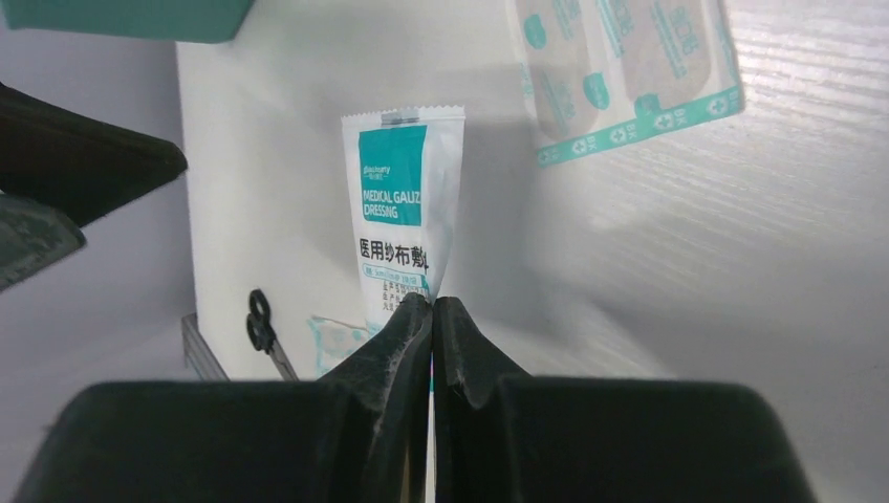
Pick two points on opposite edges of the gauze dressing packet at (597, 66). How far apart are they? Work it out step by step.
Actual size: about 6.3 cm
Edge pixels: (522, 83), (728, 39)
Apparent size = sqrt((728 - 522)^2 + (83 - 39)^2) = 211 px
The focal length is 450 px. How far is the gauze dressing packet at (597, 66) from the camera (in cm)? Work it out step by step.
Depth = focal length * actual size / apparent size = 450 * 6.3 / 211 = 13.4 cm
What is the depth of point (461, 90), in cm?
18.2
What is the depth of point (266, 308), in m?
0.383
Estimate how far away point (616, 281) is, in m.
0.148
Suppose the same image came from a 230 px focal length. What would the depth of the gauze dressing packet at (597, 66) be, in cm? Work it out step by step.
Depth = focal length * actual size / apparent size = 230 * 6.3 / 211 = 6.9 cm
